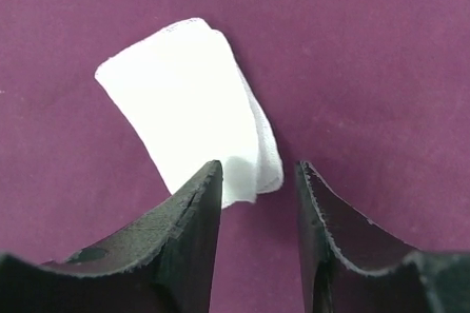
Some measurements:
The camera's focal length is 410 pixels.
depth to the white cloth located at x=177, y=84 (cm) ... 16.2
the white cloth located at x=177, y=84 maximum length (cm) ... 7.3
